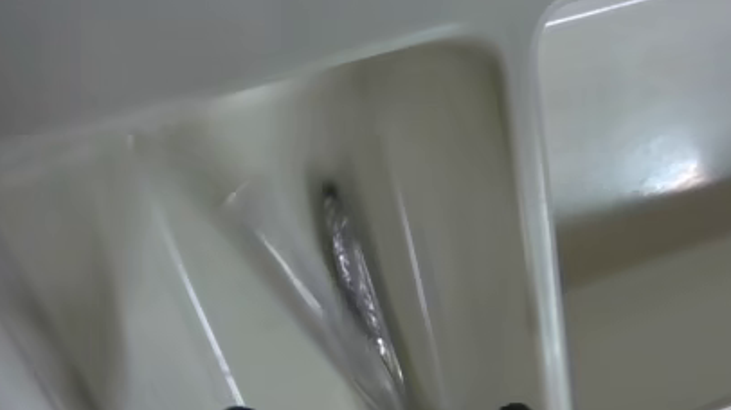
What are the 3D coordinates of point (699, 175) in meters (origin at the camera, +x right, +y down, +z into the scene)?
(0.093, -0.008, 0.160)

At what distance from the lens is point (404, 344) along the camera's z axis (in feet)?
0.52

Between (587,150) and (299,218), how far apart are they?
76 mm

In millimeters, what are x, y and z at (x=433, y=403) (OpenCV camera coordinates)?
(20, 58, 168)

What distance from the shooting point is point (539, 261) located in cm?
15.8

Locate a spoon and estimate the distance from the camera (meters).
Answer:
(351, 294), 0.153 meters

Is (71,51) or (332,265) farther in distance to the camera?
(332,265)

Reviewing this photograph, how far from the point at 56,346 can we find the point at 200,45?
3.17 inches

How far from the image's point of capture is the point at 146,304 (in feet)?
0.47

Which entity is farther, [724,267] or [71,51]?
[724,267]

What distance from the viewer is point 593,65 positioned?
143mm

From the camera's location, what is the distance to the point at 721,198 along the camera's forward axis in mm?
164

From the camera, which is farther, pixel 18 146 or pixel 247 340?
pixel 247 340

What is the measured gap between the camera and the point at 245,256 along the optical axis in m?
0.14

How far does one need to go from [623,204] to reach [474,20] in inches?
2.64

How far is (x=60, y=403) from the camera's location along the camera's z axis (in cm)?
14.7

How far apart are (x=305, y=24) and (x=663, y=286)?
5.05 inches

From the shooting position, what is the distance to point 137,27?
0.12 metres
